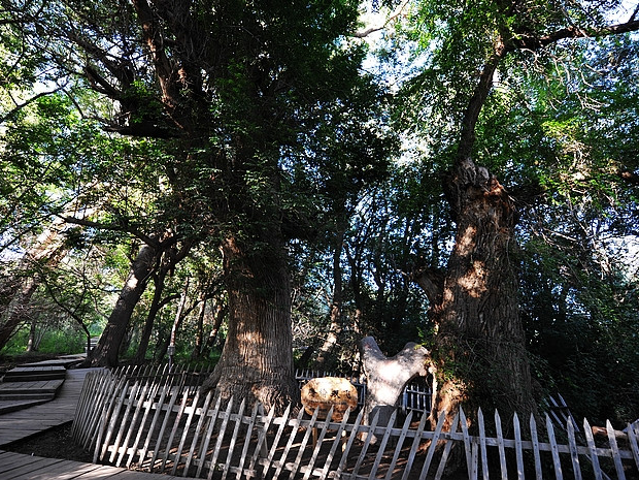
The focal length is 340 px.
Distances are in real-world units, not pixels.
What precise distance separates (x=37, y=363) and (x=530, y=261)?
14.9m

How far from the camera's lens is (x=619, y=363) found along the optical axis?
797 cm

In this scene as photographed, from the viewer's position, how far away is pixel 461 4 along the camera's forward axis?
24.2ft

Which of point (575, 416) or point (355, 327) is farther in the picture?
point (355, 327)

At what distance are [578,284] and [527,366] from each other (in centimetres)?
252

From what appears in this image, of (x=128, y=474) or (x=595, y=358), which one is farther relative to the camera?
(x=595, y=358)

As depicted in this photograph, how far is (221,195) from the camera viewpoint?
671cm

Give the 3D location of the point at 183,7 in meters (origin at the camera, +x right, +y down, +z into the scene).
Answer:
(-2.74, -4.67, 6.82)

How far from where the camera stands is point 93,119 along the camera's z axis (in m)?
8.08

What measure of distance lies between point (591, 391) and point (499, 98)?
7.82 metres

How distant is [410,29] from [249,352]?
38.5 feet

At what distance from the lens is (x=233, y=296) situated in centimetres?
789

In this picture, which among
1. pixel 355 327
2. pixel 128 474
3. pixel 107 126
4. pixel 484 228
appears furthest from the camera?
pixel 355 327

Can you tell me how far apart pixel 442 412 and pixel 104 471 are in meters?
4.78

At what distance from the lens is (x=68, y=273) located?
12.0m

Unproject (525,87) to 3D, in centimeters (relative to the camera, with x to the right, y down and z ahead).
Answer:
(539, -400, 900)

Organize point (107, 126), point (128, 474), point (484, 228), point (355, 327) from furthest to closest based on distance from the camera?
point (355, 327), point (107, 126), point (484, 228), point (128, 474)

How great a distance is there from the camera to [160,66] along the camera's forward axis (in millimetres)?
6967

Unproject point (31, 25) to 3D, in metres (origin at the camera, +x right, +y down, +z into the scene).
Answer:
(-5.99, -4.45, 6.99)

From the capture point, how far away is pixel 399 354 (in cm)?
652

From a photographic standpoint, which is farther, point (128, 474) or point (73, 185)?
point (73, 185)

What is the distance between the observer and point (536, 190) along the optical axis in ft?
24.4

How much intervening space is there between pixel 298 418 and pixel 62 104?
30.0ft
